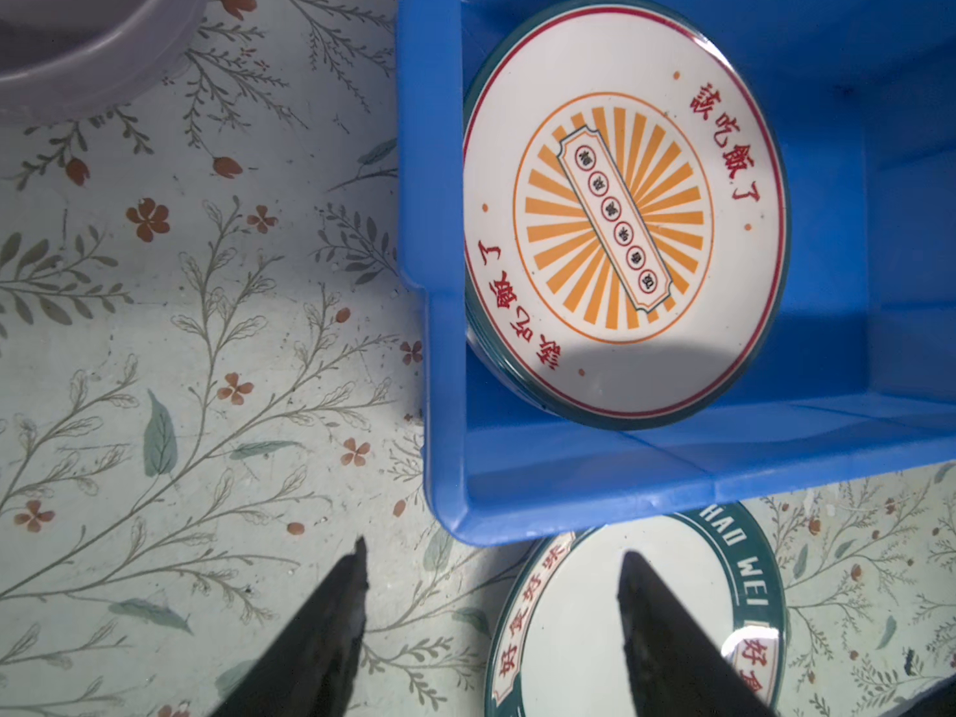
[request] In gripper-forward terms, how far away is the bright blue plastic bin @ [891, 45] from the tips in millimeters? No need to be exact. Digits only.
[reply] 249
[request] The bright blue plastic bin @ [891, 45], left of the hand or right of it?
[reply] right
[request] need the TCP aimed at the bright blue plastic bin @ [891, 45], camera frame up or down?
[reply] up
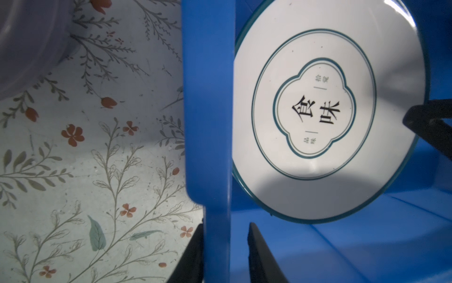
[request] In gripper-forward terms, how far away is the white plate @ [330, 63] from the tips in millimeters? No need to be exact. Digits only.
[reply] 101
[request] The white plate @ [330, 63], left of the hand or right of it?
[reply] right
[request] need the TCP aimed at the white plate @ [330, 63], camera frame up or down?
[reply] up
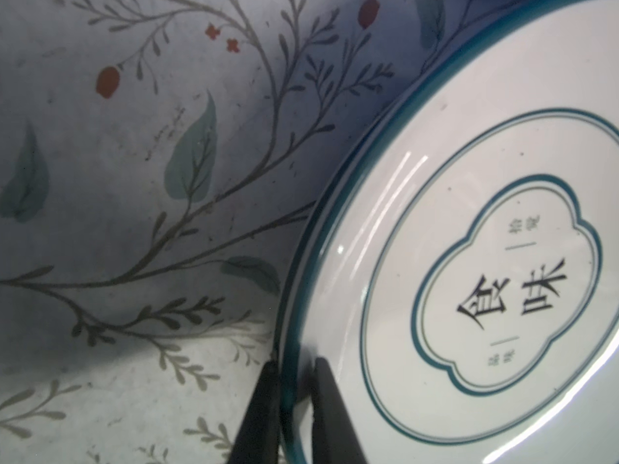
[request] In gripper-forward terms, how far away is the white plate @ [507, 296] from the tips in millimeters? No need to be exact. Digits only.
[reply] 34
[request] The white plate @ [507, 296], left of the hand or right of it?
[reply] right
